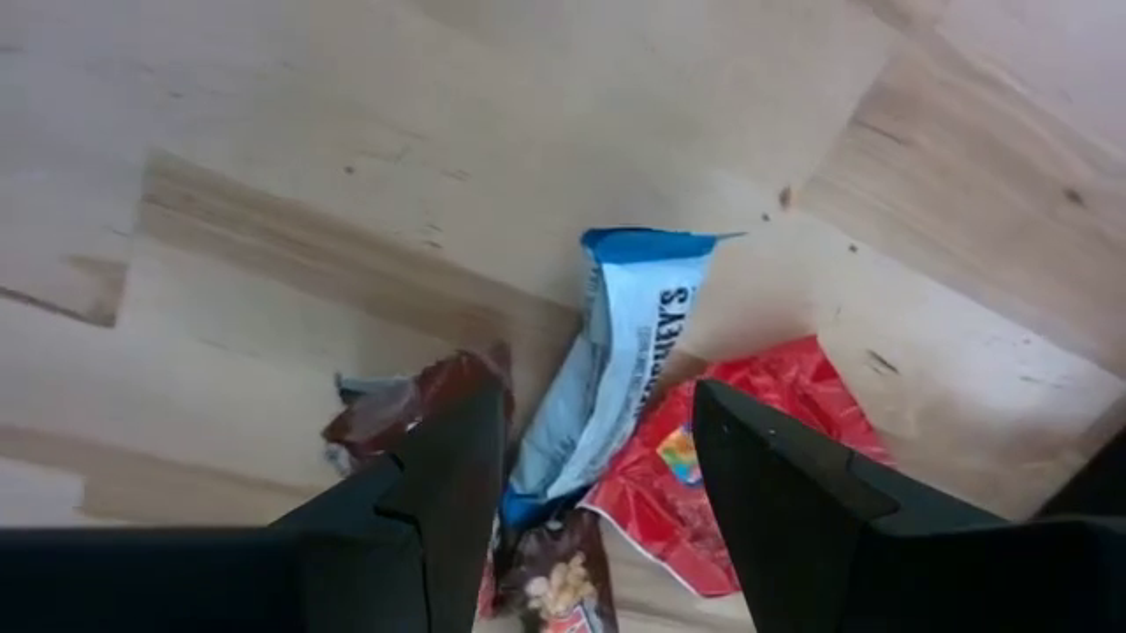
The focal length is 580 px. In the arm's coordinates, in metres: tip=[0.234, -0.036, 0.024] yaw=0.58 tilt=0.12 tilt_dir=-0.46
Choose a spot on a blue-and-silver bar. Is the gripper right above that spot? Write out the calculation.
Blue-and-silver bar: pixel (625, 359)
Where the gripper would land: (605, 367)
Gap right in the image ≈ 0.004 m
Gap up in the image ≈ 0.001 m
Image right, in the arm's axes = (cos(yaw), sin(yaw)) = (cos(0.58), sin(0.58)) = (0.836, 0.548)
Image up, in the arm's axes = (-sin(yaw), cos(yaw)) = (-0.548, 0.836)
Move = gap right × image right + gap up × image up = 0.004 × (0.836, 0.548) + 0.001 × (-0.548, 0.836) = (0.003, 0.003) m
Goal = tip + move = (0.234, -0.036) + (0.003, 0.003) = (0.237, -0.033) m
Length of the move = √(0.003² + 0.003²) = 0.004 m
Lined up (within 0.02 m)? 0.004 < 0.02, so yes
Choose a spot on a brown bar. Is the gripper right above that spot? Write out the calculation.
Brown bar: pixel (409, 405)
Where the gripper would land: (605, 367)
Gap right in the image ≈ -0.041 m
Gap up in the image ≈ -0.006 m
Image right, in the arm's axes = (cos(yaw), sin(yaw)) = (cos(0.58), sin(0.58)) = (0.836, 0.548)
Image up, in the arm's axes = (-sin(yaw), cos(yaw)) = (-0.548, 0.836)
Move = gap right × image right + gap up × image up = -0.041 × (0.836, 0.548) + (-0.006) × (-0.548, 0.836) = (-0.031, -0.027) m
Goal = tip + move = (0.234, -0.036) + (-0.031, -0.027) = (0.203, -0.063) m
Length of the move = √((-0.031)² + (-0.027)²) = 0.041 m
Lined up (within 0.02 m)? 0.041 ≥ 0.02, so no
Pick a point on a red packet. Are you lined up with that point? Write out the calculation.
Red packet: pixel (803, 382)
Where the gripper would land: (605, 367)
Gap right in the image ≈ 0.056 m
Gap up in the image ≈ -0.020 m
Image right, in the arm's axes = (cos(yaw), sin(yaw)) = (cos(0.58), sin(0.58)) = (0.836, 0.548)
Image up, in the arm's axes = (-sin(yaw), cos(yaw)) = (-0.548, 0.836)
Move = gap right × image right + gap up × image up = 0.056 × (0.836, 0.548) + (-0.020) × (-0.548, 0.836) = (0.058, 0.014) m
Goal = tip + move = (0.234, -0.036) + (0.058, 0.014) = (0.292, -0.022) m
Length of the move = √(0.058² + 0.014²) = 0.060 m
Lined up (within 0.02 m)? 0.060 ≥ 0.02, so no
